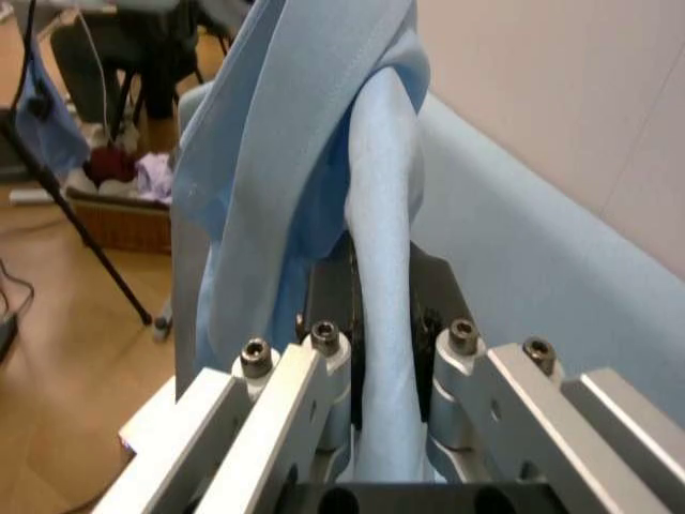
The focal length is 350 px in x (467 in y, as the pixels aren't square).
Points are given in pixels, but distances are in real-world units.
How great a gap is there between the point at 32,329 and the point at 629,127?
5.047 feet

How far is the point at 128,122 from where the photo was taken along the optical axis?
68.38 inches

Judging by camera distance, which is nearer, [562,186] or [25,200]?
[562,186]

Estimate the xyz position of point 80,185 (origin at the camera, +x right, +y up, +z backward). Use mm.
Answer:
(-954, 205, -1267)

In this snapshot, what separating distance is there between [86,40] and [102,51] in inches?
2.72

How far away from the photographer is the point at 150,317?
1.14 m

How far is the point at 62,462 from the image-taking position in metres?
0.87

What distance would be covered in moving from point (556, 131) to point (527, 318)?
26.6cm

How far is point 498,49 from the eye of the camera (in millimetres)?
744

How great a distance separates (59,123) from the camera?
1.31m

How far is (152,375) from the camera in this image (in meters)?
1.03

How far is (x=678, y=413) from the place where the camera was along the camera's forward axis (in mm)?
451

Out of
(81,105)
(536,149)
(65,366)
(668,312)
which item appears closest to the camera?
(668,312)

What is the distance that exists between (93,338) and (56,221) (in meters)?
0.53

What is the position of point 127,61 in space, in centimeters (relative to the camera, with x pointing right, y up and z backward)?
(-97.3, 68.3, -157.9)

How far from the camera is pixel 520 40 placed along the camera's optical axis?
0.69 meters

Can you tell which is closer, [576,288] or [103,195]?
[576,288]

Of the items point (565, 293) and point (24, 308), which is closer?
point (565, 293)

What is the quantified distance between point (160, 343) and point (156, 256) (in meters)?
0.33

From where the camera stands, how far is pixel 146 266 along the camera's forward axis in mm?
1286

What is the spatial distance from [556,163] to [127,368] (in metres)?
1.18

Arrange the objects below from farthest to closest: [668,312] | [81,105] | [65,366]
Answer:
[81,105] > [65,366] > [668,312]

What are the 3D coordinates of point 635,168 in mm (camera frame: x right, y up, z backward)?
(450, 104, -522)
